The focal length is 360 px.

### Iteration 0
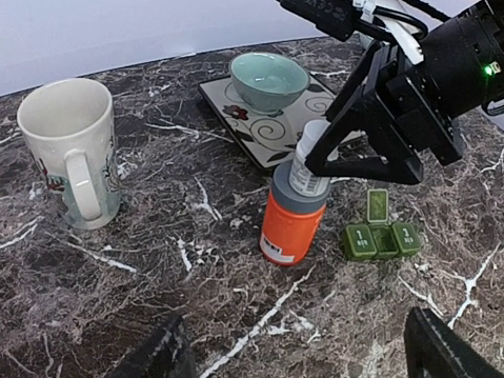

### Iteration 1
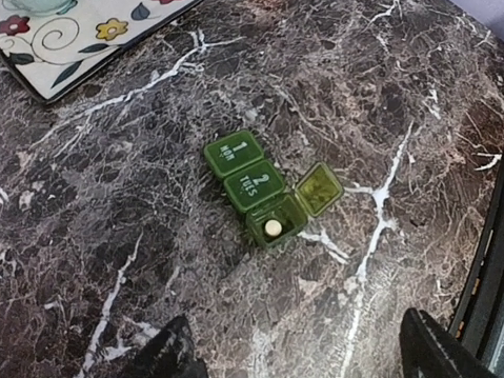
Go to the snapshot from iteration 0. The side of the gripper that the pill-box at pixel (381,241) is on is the right.
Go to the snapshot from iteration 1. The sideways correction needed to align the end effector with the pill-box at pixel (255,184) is 3.0 centimetres left.
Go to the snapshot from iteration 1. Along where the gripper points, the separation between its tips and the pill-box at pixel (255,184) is 15.6 centimetres.
